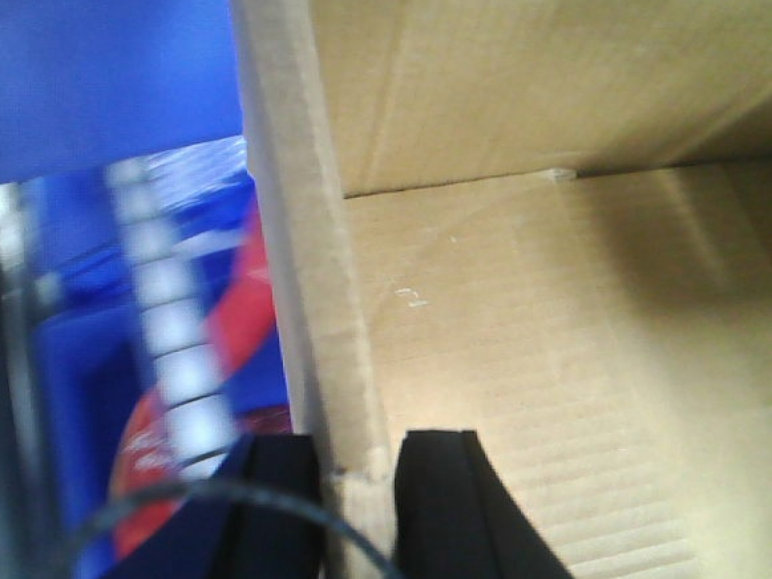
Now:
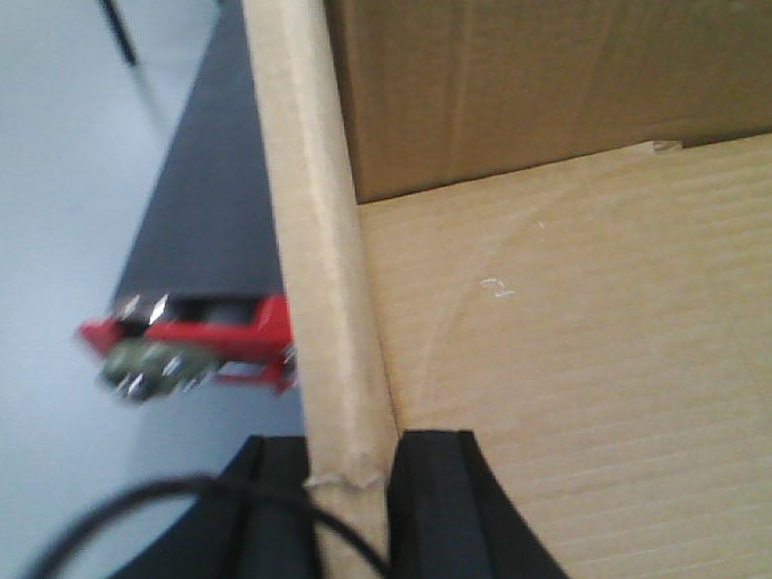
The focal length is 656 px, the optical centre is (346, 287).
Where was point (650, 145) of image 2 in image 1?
[551, 172]
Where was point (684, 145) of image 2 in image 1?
[579, 175]
